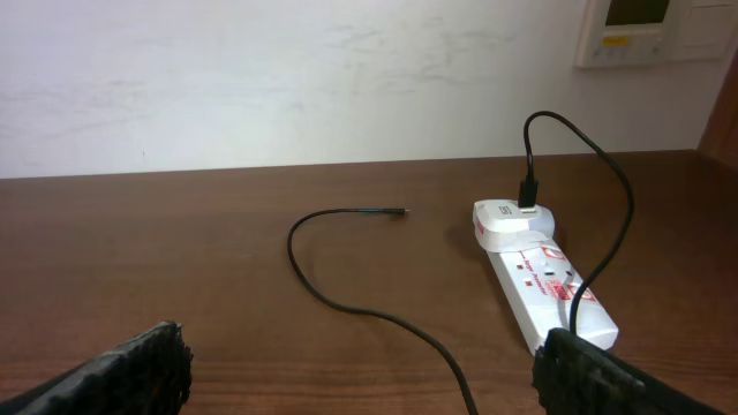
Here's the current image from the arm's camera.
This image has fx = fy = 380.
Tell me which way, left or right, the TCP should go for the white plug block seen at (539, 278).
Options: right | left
right

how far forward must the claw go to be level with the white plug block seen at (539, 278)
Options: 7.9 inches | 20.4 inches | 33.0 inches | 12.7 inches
7.9 inches

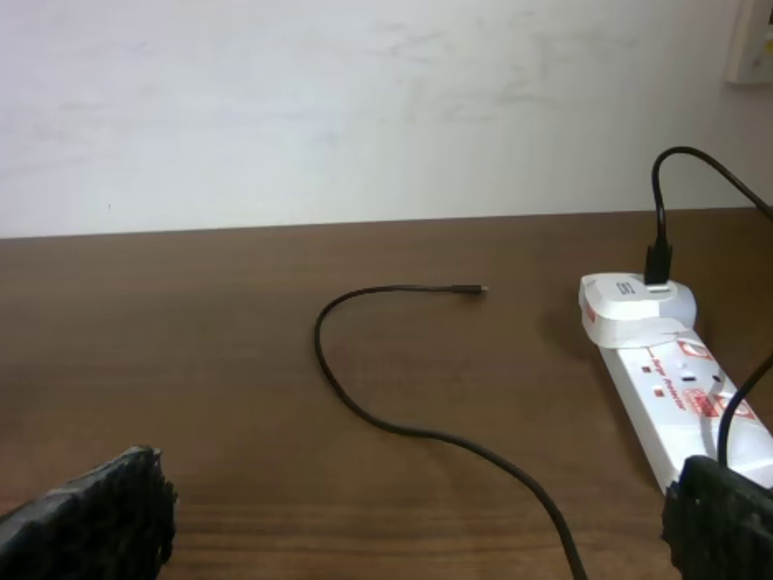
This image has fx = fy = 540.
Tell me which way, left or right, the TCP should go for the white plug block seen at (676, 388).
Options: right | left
right

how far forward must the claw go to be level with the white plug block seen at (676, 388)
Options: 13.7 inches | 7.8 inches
7.8 inches

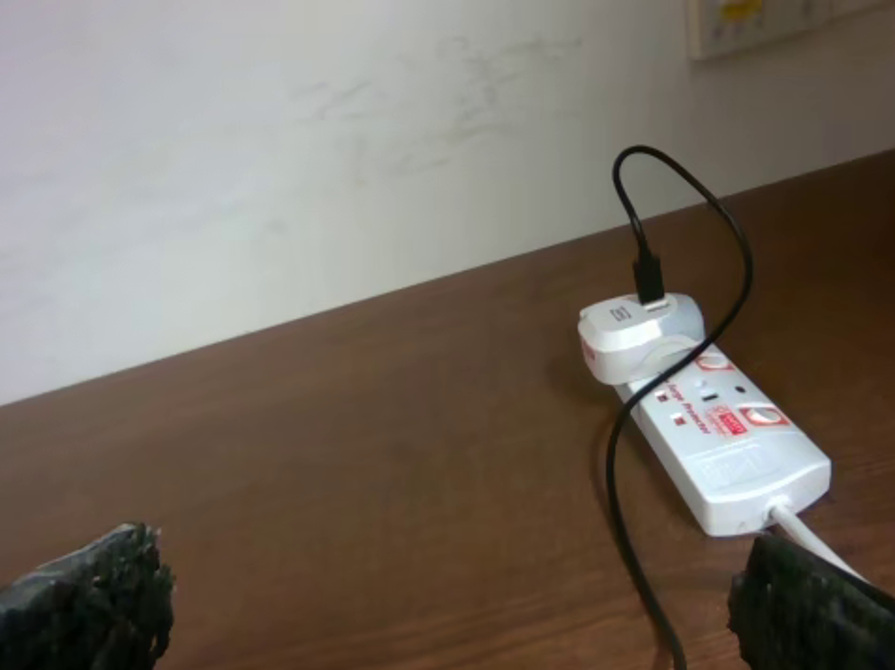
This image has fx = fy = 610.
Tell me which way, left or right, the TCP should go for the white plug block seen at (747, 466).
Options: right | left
right

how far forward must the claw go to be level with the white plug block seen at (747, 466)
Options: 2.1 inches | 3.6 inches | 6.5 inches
6.5 inches

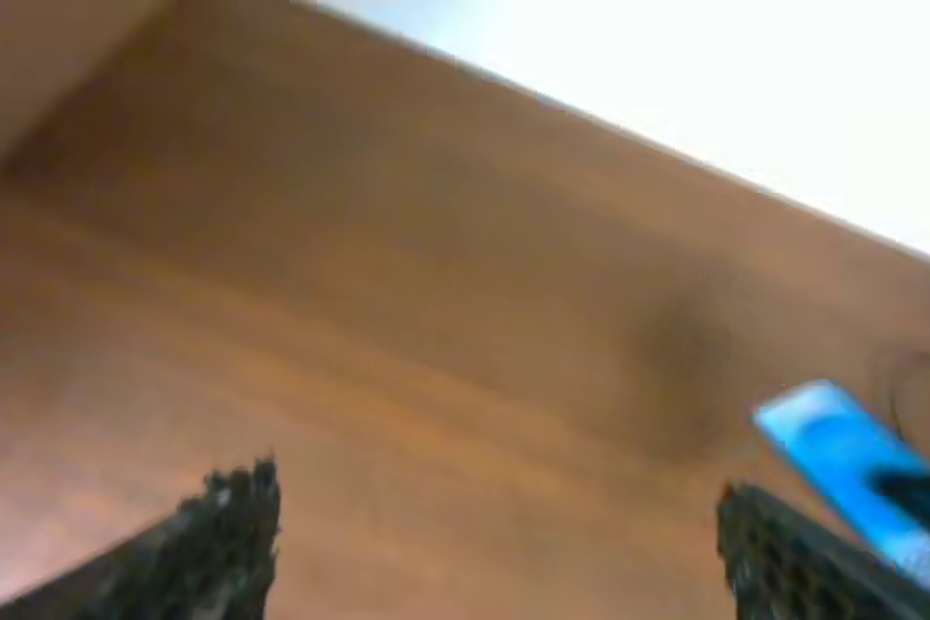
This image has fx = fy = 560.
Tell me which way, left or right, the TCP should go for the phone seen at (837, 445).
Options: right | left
right

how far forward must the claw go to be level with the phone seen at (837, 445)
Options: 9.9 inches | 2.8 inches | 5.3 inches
9.9 inches

